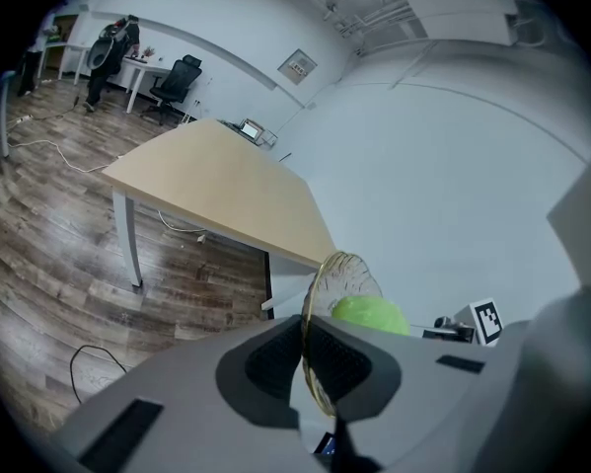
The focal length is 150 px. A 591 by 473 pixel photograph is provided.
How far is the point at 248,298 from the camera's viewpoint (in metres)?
1.091

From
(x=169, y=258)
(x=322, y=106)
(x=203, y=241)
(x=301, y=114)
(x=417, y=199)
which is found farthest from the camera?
(x=301, y=114)

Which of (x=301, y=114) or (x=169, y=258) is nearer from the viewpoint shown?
(x=169, y=258)

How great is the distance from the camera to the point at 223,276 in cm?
106.4

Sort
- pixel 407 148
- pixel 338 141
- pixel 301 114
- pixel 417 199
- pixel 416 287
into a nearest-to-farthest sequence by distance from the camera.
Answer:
pixel 416 287 < pixel 417 199 < pixel 407 148 < pixel 338 141 < pixel 301 114

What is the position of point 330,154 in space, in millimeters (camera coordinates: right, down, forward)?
(326, -789, 1309)

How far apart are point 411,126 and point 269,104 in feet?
8.734

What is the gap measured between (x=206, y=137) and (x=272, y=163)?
1.735 ft

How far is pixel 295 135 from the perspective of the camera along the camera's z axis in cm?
218.2

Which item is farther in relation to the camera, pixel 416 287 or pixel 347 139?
pixel 347 139

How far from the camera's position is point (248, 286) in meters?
1.156

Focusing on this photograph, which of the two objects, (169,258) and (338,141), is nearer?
(169,258)

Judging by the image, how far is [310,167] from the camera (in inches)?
58.48

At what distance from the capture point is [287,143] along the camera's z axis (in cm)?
231.1

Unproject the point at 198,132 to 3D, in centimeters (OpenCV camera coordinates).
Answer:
(-51.5, -55.2, 62.6)

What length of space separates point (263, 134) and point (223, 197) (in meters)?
2.917

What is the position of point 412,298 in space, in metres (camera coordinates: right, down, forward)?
(0.490, 0.259, 0.493)

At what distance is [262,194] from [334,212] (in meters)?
0.532

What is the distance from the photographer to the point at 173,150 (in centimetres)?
43.1

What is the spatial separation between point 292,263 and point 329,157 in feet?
3.377

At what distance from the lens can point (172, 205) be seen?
0.329m

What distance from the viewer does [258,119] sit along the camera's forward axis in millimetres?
2457

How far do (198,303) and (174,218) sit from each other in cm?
72.2
